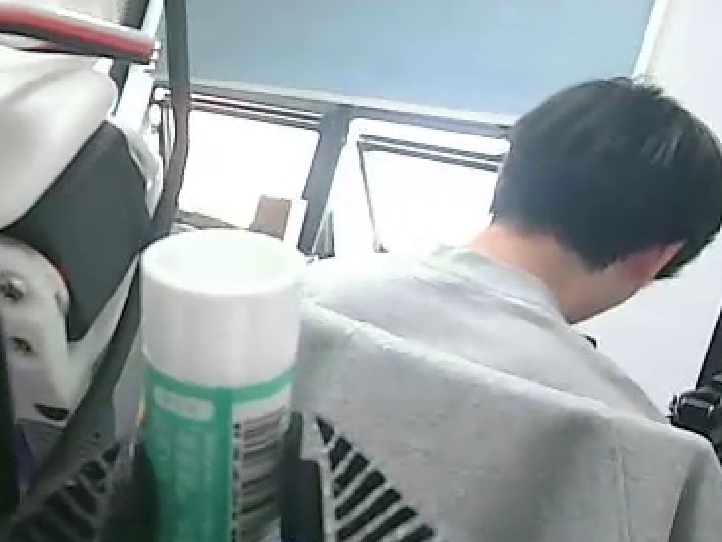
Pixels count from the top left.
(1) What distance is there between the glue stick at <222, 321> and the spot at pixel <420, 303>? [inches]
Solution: approximately 23.9 in
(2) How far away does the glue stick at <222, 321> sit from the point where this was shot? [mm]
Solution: approximately 109 mm
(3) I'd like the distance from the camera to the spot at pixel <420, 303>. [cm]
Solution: approximately 71.3 cm
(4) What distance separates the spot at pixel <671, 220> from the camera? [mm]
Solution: approximately 781 mm
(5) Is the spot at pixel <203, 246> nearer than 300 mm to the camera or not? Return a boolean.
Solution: true
